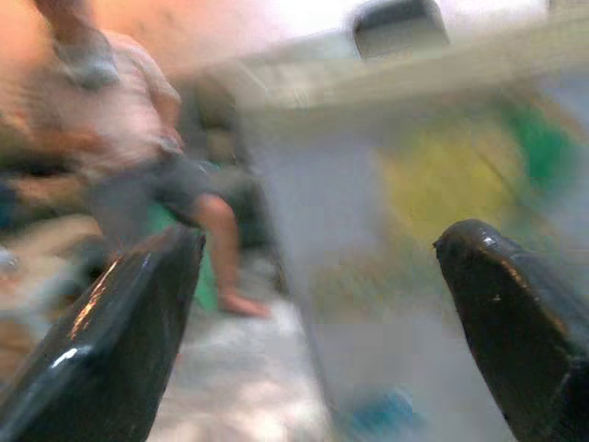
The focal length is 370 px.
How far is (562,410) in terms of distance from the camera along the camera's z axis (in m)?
0.061

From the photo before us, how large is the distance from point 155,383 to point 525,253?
0.257ft

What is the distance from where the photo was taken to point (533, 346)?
0.216 ft

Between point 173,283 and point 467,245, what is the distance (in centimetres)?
6.7

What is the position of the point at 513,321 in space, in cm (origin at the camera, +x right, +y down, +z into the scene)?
(4.2, 2.0, 7.1)

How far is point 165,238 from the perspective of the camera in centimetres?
8.6

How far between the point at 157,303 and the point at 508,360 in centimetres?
7.0

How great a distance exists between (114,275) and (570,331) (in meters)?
0.078

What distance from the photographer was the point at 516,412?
70 mm

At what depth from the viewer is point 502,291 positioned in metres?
0.074

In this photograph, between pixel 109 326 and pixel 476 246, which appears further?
pixel 476 246

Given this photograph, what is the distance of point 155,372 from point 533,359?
0.071 meters

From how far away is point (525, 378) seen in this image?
0.069 meters

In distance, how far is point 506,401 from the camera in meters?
0.073

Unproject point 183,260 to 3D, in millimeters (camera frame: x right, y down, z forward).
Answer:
(-26, 11, 87)

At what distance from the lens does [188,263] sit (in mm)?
92

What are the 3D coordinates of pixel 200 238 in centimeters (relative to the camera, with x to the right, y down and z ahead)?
(-2.6, 0.6, 10.3)

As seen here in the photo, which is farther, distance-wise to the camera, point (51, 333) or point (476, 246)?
point (476, 246)

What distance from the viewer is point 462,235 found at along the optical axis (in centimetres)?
9.0
